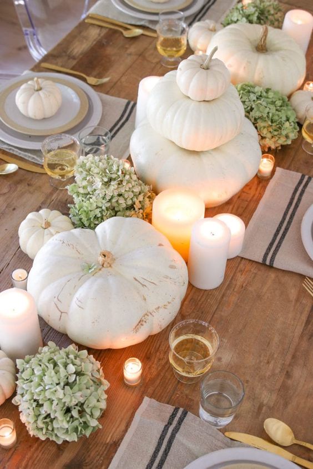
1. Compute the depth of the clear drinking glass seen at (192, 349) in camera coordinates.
147.2 centimeters
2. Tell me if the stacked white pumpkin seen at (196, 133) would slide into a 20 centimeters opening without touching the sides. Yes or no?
no
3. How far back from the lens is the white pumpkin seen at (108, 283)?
144.9 centimeters
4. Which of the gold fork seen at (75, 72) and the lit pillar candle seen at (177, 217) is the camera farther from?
the gold fork
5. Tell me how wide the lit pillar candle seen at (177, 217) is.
9.5 centimeters
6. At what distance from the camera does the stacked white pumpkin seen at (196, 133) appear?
162.9 centimeters
